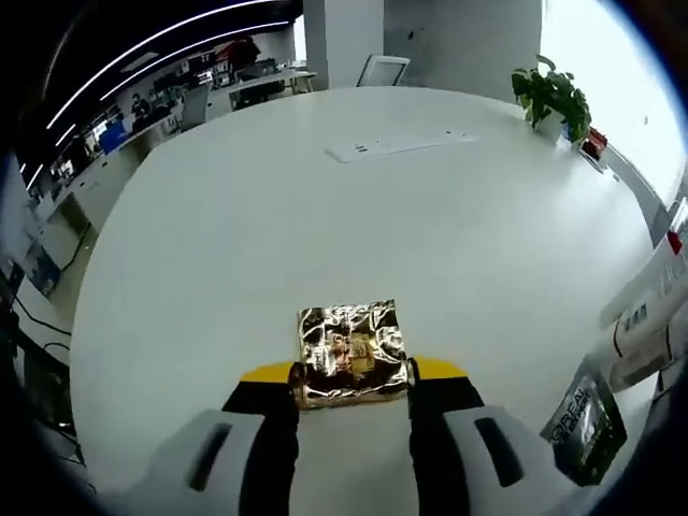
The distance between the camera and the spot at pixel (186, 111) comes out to 114 cm.
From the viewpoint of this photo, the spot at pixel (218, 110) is 136 cm away.
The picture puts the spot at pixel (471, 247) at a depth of 18 cm.
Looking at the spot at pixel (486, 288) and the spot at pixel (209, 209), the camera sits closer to the spot at pixel (486, 288).
